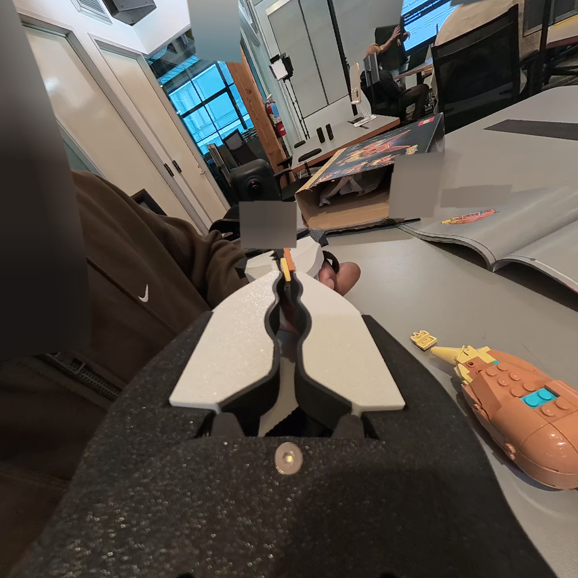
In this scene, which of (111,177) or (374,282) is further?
(111,177)

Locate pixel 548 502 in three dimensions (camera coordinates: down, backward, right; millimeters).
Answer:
(119, -135, 144)

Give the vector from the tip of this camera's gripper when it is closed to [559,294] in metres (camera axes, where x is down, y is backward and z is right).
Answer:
(0.013, -0.073, 0.242)

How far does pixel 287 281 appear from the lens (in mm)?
134

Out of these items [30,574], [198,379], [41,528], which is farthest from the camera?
[41,528]

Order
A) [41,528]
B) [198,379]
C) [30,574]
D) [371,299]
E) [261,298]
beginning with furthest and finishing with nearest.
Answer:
1. [371,299]
2. [41,528]
3. [261,298]
4. [198,379]
5. [30,574]

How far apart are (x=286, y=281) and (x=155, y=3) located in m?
4.827

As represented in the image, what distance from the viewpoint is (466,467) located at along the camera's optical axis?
5.3 centimetres

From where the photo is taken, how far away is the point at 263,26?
16.367ft

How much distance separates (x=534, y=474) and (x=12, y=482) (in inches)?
11.19

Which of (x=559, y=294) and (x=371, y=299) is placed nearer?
(x=559, y=294)

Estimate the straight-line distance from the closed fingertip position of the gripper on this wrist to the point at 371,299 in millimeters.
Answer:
198

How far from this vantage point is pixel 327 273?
203mm

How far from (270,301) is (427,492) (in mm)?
73

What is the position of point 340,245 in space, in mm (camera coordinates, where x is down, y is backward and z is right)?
(-80, -445, 95)

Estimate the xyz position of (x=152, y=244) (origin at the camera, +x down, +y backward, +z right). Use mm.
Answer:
(-60, -329, -185)

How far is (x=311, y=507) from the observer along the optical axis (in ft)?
0.143

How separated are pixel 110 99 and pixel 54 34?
1.700 feet

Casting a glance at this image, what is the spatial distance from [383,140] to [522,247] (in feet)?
1.462

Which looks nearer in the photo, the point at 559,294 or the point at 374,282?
the point at 559,294

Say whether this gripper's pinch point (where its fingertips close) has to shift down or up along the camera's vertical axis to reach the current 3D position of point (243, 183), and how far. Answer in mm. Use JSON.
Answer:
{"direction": "up", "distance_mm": 98}

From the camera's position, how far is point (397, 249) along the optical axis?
36.5 centimetres

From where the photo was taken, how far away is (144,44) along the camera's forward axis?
10.739ft

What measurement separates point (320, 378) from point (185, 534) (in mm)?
43

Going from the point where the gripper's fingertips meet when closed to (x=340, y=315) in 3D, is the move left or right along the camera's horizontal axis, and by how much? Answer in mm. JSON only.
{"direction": "right", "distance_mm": 20}

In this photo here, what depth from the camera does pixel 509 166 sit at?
0.410 meters

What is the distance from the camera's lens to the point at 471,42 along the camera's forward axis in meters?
1.502
